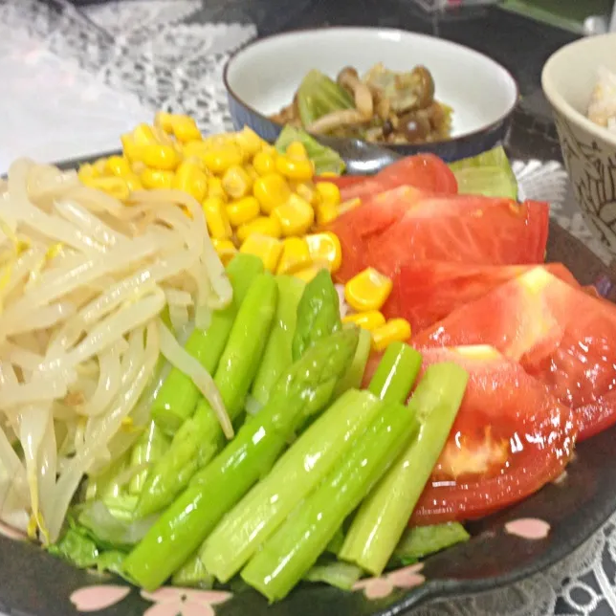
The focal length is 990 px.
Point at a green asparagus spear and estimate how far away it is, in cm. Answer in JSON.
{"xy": [239, 461], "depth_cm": 25.2}
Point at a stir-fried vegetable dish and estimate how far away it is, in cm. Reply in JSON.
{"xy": [370, 106], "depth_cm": 42.1}
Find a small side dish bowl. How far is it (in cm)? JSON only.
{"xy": [362, 51], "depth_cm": 47.9}
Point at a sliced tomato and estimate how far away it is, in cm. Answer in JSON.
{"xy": [561, 344], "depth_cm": 28.8}
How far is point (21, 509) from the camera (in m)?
0.256
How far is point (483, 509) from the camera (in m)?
0.258
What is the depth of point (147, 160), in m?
0.326
